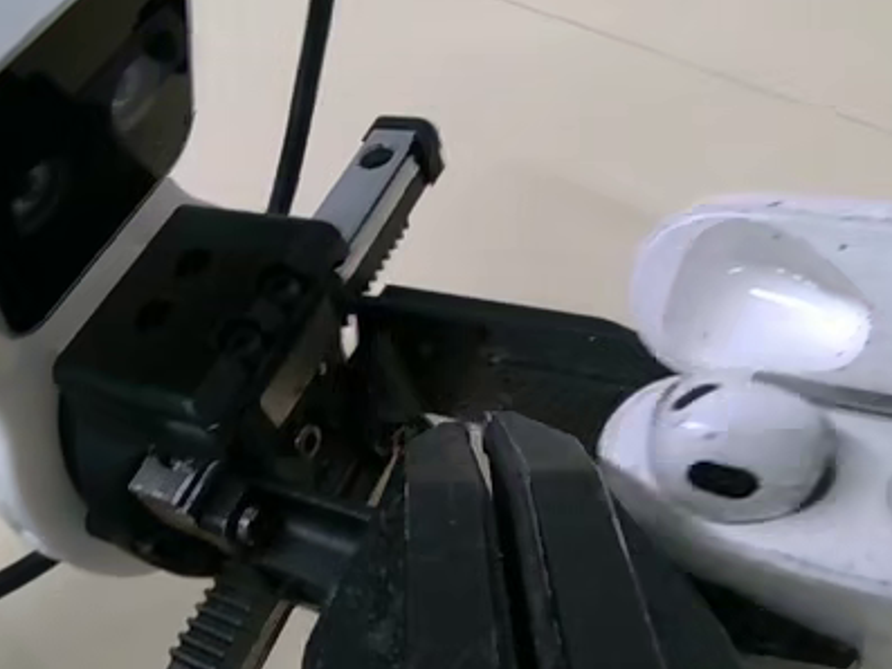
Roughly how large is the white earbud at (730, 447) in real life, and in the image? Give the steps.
Physical size ≈ 1.7 cm
Edge pixels: (650, 447), (834, 447)
Apparent size = 834 - 650 = 184 px
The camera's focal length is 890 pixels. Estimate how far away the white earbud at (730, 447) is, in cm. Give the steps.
Distance = focal length × physical size / apparent size = 890 × 1.7 / 184 = 8.2 cm
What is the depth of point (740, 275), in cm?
9.0
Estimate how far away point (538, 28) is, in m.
0.352
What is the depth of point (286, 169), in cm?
20.7
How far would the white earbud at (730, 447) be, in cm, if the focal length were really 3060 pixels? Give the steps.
Distance = focal length × physical size / apparent size = 3060 × 1.7 / 184 = 28.3 cm
